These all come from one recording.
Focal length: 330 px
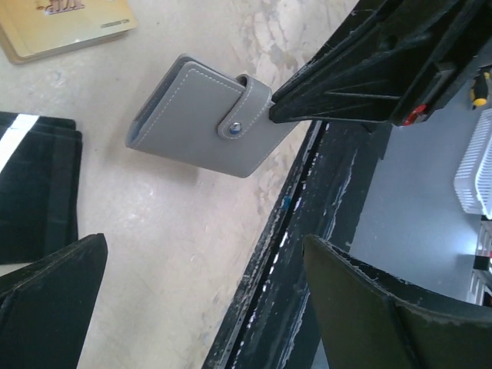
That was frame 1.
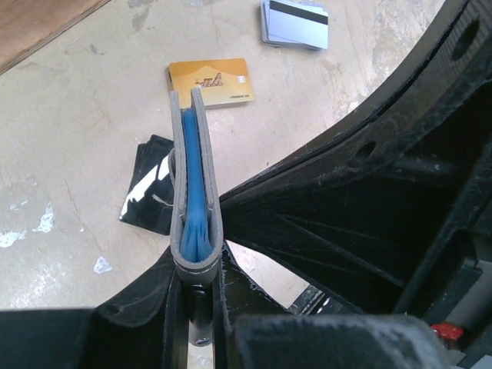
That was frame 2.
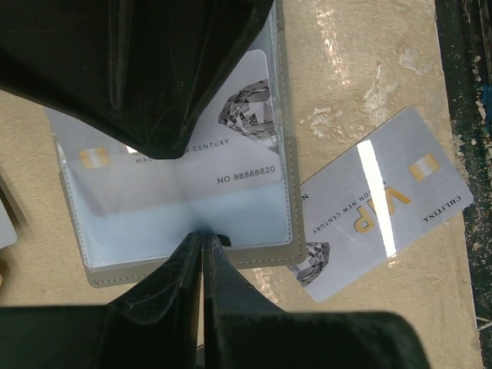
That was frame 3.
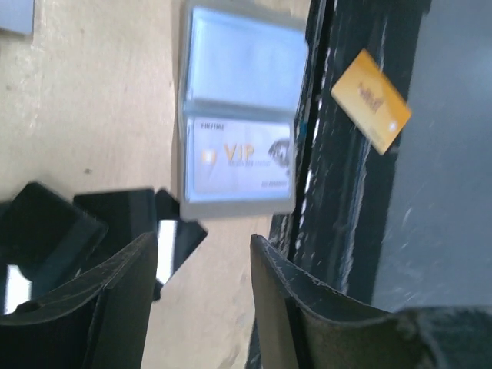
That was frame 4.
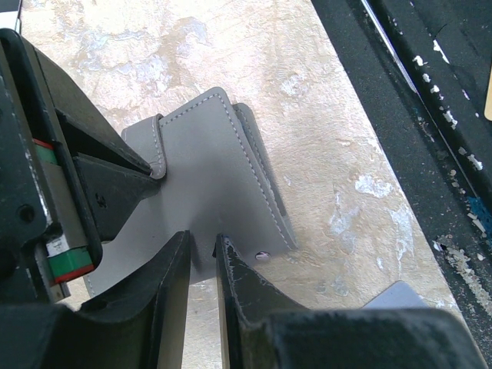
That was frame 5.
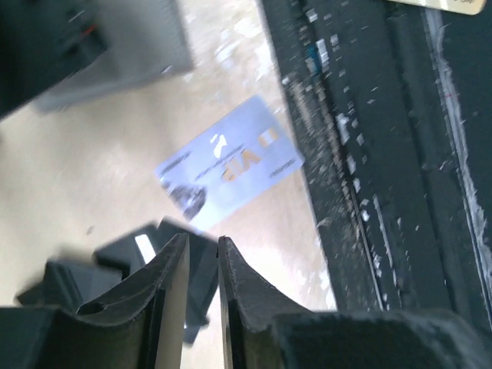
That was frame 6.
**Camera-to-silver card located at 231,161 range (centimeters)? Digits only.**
21.6

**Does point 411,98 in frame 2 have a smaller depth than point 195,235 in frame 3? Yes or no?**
Yes

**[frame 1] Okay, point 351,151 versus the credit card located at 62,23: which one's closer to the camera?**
credit card located at 62,23

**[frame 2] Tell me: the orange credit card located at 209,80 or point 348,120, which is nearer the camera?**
point 348,120

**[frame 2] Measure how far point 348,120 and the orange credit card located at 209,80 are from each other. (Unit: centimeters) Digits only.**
29.4

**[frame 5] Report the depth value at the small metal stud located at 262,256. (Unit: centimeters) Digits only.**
14.5

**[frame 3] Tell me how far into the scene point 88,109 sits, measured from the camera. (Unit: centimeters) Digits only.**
8.7

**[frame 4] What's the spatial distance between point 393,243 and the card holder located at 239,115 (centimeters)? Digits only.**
22.8

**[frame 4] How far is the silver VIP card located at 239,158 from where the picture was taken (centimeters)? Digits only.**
26.4

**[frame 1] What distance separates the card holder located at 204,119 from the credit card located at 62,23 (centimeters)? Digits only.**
12.9

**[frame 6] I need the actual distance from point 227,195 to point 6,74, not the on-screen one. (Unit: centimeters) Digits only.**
13.9

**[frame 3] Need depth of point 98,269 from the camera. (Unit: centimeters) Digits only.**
15.0

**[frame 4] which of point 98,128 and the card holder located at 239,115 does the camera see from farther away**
card holder located at 239,115

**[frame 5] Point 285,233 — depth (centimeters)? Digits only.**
14.3

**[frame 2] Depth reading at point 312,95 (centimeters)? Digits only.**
44.8

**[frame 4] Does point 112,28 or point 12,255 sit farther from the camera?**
point 112,28

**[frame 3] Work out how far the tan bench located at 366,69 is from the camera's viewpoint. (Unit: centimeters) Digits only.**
14.0

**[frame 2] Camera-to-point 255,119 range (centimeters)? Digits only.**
41.2

